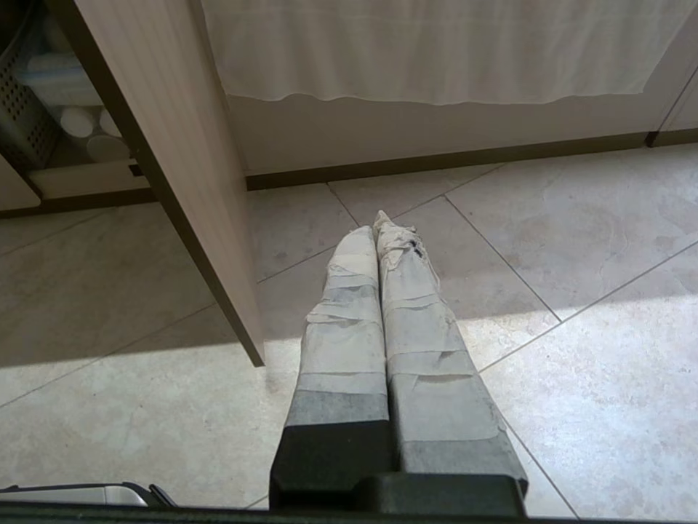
how far away is the open door located at (177, 159) from the camera in this shot 42.4 centimeters
how far away is point (618, 402) from the camera in this shot 72.8 centimeters
how far away is point (590, 253) from the camera in this shot 88.9 centimeters
